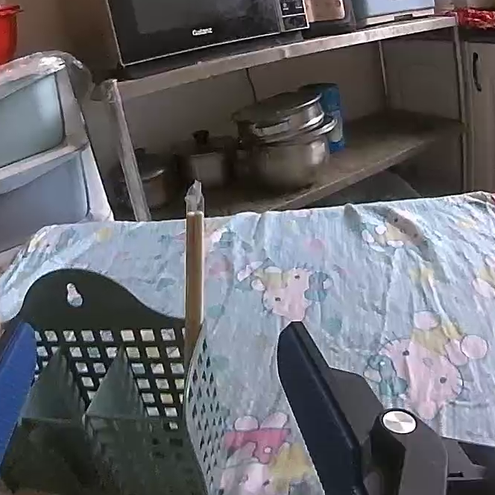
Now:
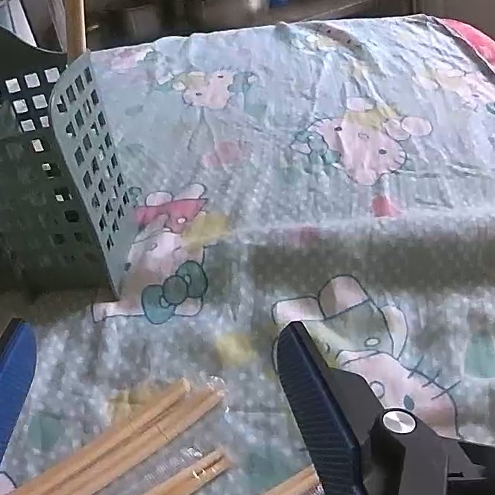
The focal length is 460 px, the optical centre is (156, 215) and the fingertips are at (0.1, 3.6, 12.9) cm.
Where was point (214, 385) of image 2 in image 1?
out of view
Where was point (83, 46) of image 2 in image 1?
[202, 318]
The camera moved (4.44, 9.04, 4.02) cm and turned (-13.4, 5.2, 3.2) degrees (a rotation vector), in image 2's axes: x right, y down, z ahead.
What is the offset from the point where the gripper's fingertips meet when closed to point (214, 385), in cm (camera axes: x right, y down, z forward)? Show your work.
Same point in image 1: out of view, so can't triangulate
Depth ≈ 19.7 cm
Right of the camera ≈ 2.6 cm
Down from the camera ≈ 7.7 cm
Offset = (right, down, depth) − fingertips = (2.6, 7.7, 19.7) − (0.1, 3.6, 12.9) = (2.5, 4.1, 6.8) cm
Is that point where the fingertips would close? no
